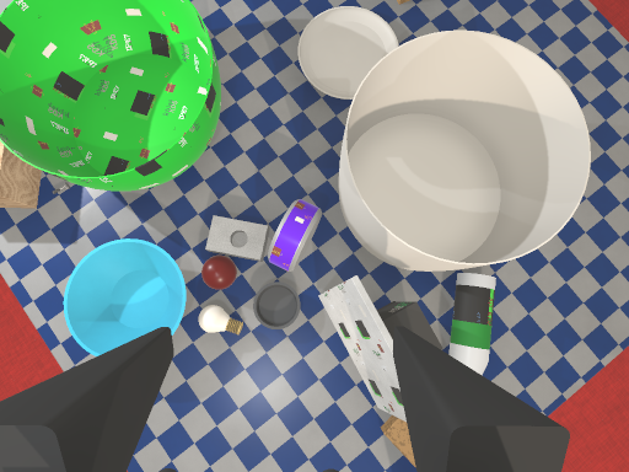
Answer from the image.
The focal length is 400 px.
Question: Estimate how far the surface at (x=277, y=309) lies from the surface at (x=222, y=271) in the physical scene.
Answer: 8.6cm

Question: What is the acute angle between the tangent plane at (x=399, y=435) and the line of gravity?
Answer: 90°

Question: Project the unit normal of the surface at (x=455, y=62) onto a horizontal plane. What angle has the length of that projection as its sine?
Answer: 89°

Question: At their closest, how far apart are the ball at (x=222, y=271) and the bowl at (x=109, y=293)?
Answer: 2.3cm

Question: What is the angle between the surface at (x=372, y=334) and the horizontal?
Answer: 79°

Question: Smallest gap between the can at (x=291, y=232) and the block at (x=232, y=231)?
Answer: 1.1cm

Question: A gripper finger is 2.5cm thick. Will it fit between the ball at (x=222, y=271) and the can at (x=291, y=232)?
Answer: yes

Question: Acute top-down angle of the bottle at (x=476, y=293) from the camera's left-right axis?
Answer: 81°

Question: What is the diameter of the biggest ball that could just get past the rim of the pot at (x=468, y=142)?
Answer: 22.8cm

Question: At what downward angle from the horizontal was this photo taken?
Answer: 81°

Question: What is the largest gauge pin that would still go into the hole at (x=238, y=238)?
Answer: 2.2cm

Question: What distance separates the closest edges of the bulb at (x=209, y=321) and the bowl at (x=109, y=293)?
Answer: 2.2cm

